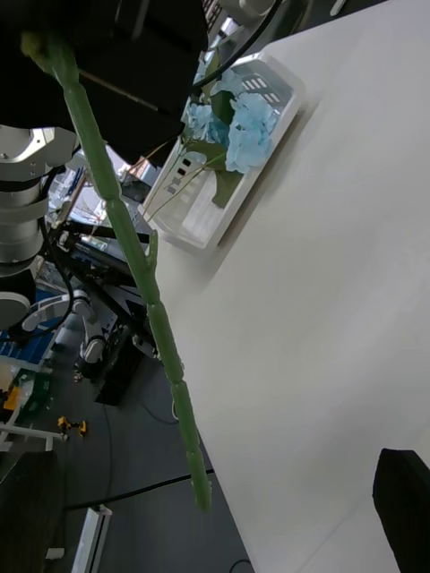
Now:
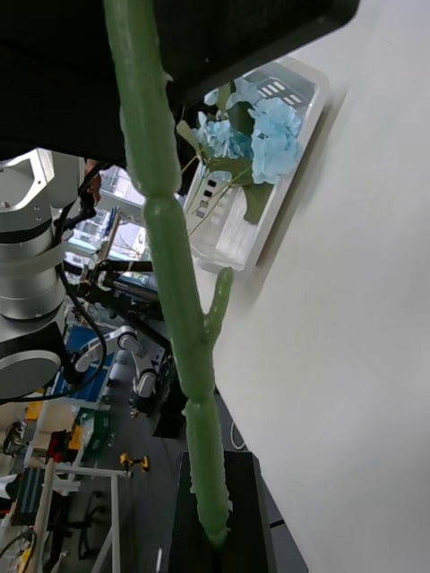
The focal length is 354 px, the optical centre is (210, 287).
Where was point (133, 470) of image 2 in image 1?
[70, 434]
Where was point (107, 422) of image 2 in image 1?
[48, 385]
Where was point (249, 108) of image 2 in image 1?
[231, 99]
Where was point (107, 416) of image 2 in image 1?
[49, 380]
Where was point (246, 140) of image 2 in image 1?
[225, 128]
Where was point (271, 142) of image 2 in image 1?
[247, 135]
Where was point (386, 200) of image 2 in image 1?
[335, 205]
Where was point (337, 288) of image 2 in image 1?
[284, 275]
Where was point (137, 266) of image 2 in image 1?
[100, 231]
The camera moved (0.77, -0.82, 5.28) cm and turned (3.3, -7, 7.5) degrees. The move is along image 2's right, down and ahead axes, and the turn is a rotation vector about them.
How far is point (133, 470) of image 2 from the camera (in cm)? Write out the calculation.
In image 1: (70, 434)
Lens distortion: small
Corrected for the turn = (70, 434) rotated by (-3.3, 7, -7.5) degrees = (136, 467)
Shift in x = 136 − 133 = 3 px, too small to triangulate
Depth by eye ≈ 324.3 cm
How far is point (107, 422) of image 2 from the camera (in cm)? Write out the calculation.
In image 1: (48, 385)
Lens distortion: small
Corrected for the turn = (48, 385) rotated by (-3.3, 7, -7.5) degrees = (110, 420)
Shift in x = 110 − 107 = 3 px, too small to triangulate
Depth by eye ≈ 466.9 cm
